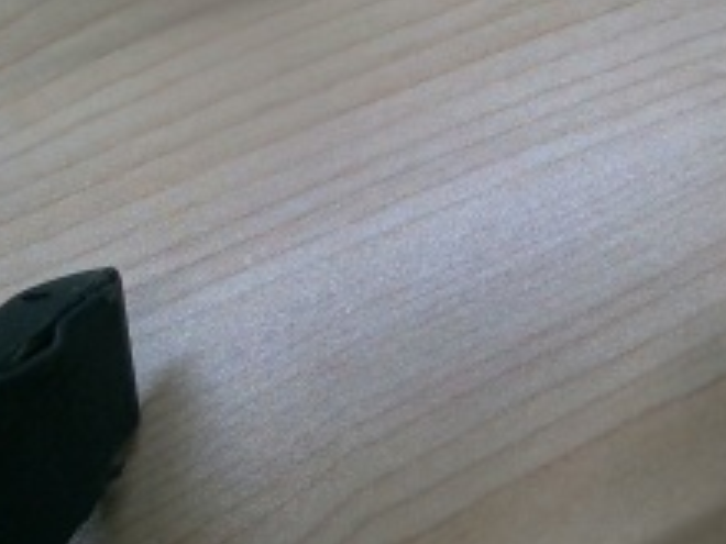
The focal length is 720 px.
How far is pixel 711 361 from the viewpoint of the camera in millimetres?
100

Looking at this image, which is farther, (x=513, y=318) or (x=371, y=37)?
(x=371, y=37)

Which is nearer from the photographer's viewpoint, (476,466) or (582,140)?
(476,466)

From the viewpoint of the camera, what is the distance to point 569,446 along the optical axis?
9.6 cm

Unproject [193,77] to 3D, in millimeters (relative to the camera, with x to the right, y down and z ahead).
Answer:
(-30, -34, 126)

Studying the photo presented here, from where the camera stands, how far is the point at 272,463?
0.097 metres

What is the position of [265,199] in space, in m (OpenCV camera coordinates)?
(-0.015, -0.012, 0.115)

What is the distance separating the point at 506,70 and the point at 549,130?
0.014 metres

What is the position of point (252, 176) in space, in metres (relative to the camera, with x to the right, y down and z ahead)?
(-0.018, -0.016, 0.117)

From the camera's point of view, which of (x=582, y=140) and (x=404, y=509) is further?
(x=582, y=140)

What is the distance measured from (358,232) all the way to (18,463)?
0.059m

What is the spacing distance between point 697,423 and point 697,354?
0.010 meters

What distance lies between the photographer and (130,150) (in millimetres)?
120

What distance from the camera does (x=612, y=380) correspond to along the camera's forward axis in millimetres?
100

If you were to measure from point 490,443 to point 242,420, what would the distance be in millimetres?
34

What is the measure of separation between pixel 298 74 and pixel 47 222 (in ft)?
0.158

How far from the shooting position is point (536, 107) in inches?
4.75

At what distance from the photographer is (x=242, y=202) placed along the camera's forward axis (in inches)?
4.52

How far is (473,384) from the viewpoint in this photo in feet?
0.329

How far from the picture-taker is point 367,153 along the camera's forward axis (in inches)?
4.64

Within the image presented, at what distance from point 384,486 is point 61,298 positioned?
0.046m
